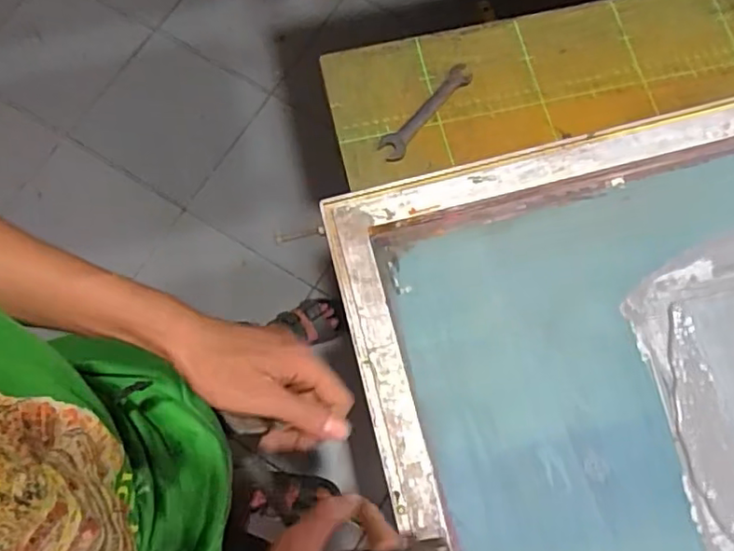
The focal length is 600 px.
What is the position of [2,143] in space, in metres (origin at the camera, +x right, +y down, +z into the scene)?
(-1.096, -0.398, 1.755)

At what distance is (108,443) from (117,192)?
140.9 centimetres

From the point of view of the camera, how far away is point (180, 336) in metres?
0.395

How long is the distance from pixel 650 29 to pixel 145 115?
154.8 centimetres

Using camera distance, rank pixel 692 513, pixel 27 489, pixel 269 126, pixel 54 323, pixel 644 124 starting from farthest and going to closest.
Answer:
pixel 269 126 > pixel 644 124 > pixel 692 513 > pixel 54 323 > pixel 27 489

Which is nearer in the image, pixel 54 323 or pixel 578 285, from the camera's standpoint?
pixel 54 323

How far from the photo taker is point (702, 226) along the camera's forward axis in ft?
1.764

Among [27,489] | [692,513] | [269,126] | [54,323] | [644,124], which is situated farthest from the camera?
[269,126]

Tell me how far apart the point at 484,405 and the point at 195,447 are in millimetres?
283

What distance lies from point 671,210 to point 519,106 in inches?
6.71

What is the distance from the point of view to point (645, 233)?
21.12 inches

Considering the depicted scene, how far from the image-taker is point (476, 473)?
1.611 feet

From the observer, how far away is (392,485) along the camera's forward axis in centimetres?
46.8

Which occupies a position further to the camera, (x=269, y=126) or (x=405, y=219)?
(x=269, y=126)

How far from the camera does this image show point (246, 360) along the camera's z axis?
1.294 feet

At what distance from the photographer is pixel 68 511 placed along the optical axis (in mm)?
320

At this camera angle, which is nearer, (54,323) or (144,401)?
(54,323)

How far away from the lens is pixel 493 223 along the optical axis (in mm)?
546

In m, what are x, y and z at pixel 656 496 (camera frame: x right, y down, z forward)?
(0.227, 0.174, 0.479)

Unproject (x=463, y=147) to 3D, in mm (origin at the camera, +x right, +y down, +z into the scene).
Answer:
(93, -123, 577)

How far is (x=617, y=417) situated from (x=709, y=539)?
109 millimetres

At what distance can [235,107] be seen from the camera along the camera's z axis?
1749 millimetres

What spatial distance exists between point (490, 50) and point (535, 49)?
0.047 m
